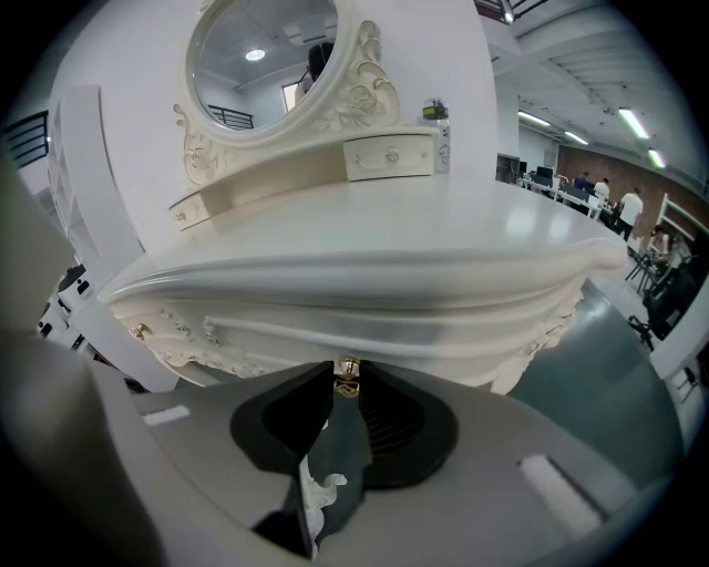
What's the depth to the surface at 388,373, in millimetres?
Seen from the camera, the surface at 388,373 lies at a depth of 83 millimetres.
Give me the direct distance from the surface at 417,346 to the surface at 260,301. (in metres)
Going straight from the surface at 417,346 to the surface at 260,301 covers 0.107 metres.
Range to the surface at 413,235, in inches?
The depth of the surface at 413,235 is 2.9 inches.
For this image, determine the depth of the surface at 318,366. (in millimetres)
The z-distance from the camera to the surface at 318,366 is 94 millimetres.
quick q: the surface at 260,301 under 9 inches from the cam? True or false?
True
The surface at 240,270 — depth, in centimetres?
The surface at 240,270 lies at roughly 8.2 centimetres from the camera.
